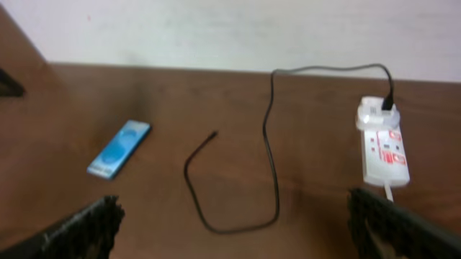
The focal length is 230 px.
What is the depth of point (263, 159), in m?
0.468
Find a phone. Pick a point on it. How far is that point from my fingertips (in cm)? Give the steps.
Where the fingertips would meet: at (227, 214), depth ≈ 9.5 cm
Phone: at (106, 165), depth ≈ 50.7 cm
Forward = object depth − fingertip depth = 50.7 − 9.5 = 41.2 cm
Right of the fingertips ≈ -26.6 cm
Down from the fingertips ≈ 4.6 cm
Straight-line distance = √(forward² + right² + down²) = √(41.2² + (-26.6)² + 4.6²) = 49.3 cm
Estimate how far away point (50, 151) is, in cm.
57.6
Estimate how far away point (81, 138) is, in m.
0.592
